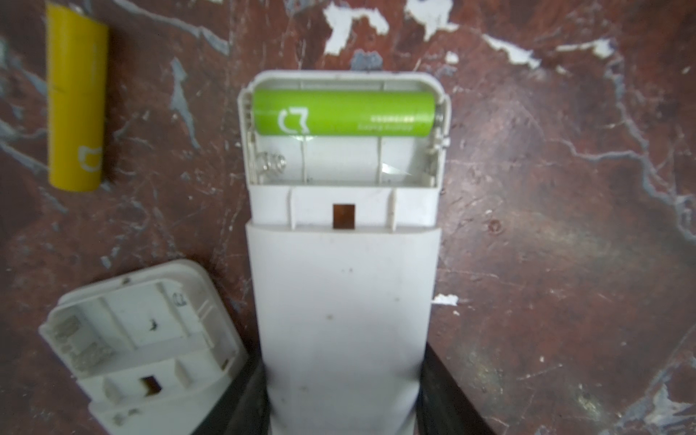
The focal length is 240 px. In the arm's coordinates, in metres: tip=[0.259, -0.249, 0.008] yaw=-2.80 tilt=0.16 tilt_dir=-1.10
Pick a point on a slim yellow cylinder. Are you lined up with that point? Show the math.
Slim yellow cylinder: pixel (76, 37)
Going straight down, the gripper lands at: (344, 358)
Gap right in the image ≈ -0.063 m
Gap up in the image ≈ 0.098 m
Image right, in the arm's axes = (cos(yaw), sin(yaw)) = (cos(-2.80), sin(-2.80)) = (-0.942, -0.335)
Image up, in the arm's axes = (-sin(yaw), cos(yaw)) = (0.335, -0.942)
Move = gap right · image right + gap up · image up = -0.063 · (-0.942, -0.335) + 0.098 · (0.335, -0.942) = (0.092, -0.071) m
New position = tip + move = (0.259, -0.249) + (0.092, -0.071) = (0.351, -0.320) m
Distance to move = √(0.092² + (-0.071)²) = 0.116 m
Lined up (within 0.02 m)? 0.116 ≥ 0.02, so no
